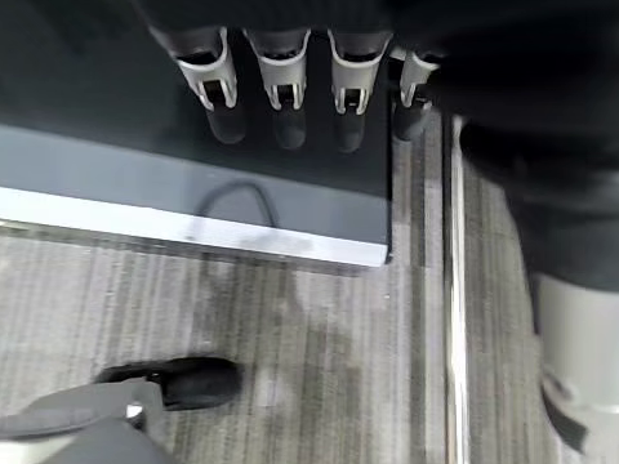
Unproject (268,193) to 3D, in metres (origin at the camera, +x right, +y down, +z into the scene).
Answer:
(-0.047, -0.045, 0.479)

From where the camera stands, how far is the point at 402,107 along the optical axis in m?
0.148

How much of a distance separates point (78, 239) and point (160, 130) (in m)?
0.203

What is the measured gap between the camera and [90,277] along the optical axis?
54.6 centimetres

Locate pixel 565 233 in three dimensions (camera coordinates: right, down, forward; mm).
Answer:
(40, 0, 61)

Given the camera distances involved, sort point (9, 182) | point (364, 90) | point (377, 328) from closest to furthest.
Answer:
point (364, 90), point (9, 182), point (377, 328)

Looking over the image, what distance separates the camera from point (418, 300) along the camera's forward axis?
678 mm

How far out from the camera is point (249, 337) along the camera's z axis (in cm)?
58.5

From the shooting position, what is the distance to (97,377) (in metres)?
0.525

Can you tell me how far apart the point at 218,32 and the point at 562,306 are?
108 millimetres

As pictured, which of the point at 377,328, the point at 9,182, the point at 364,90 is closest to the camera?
the point at 364,90

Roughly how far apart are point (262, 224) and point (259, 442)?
0.310 m

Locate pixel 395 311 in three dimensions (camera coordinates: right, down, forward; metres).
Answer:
(0.143, 0.132, 0.661)

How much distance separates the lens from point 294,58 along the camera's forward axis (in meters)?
0.150

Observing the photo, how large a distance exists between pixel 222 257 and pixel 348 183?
21.6 centimetres

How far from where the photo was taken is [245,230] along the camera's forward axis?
46.8cm

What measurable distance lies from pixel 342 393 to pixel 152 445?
431mm

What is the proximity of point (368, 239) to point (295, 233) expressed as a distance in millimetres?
95

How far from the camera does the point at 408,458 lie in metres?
0.617

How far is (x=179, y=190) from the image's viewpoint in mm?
451

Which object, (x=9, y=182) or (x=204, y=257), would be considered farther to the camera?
(x=204, y=257)

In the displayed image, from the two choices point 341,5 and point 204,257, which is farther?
point 204,257
